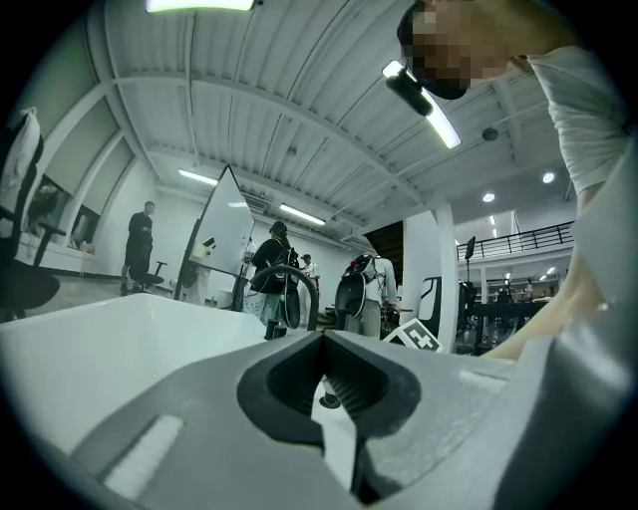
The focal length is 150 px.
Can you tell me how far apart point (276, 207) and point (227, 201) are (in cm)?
265.5

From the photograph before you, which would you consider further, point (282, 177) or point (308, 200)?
point (308, 200)

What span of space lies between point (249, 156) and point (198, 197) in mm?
1936

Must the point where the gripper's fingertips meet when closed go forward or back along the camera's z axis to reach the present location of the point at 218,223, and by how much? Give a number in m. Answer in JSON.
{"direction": "forward", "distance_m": 1.026}

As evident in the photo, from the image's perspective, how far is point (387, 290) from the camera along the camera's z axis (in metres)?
1.55

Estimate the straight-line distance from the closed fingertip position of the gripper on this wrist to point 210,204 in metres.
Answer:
1.28

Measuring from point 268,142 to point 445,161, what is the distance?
2.71m

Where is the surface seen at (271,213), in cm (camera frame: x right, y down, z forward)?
(-139.1, -117.8, 404.2)

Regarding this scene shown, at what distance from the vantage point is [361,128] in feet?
5.19

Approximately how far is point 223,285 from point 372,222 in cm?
383.6

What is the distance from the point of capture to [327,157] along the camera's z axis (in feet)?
7.13

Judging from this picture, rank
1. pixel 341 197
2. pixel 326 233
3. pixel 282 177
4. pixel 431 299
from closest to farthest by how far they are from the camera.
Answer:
pixel 431 299
pixel 282 177
pixel 341 197
pixel 326 233

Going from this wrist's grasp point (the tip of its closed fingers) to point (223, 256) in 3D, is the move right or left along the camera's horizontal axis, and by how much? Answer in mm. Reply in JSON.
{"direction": "left", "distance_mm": 962}

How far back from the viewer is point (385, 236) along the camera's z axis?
3898 millimetres

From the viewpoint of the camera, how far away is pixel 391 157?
1917 mm

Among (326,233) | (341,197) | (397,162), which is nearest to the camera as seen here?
(397,162)

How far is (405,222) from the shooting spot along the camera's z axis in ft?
9.81

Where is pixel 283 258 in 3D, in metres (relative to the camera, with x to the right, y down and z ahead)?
(-0.385, 0.032, 1.518)

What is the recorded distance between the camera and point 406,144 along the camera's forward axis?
1633 millimetres

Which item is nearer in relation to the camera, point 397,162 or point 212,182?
point 397,162

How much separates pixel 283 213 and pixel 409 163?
125.00 inches

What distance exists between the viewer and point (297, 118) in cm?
138.4

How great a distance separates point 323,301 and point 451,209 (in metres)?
3.96

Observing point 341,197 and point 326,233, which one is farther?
point 326,233

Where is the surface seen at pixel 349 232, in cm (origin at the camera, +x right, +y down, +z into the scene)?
(85.5, -69.2, 447.8)

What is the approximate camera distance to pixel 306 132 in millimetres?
1769

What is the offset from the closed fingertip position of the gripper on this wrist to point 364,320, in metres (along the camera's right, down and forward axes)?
(0.429, 0.605, 1.314)
